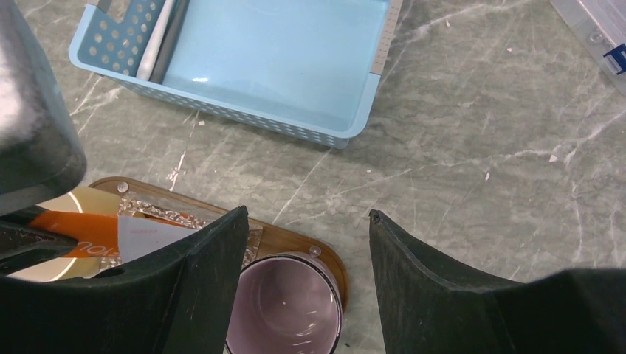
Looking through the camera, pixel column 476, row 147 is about 35.4 centimetres away.
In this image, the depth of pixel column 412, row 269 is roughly 7.9 centimetres.
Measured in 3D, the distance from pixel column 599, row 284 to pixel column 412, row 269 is 4.8 centimetres.
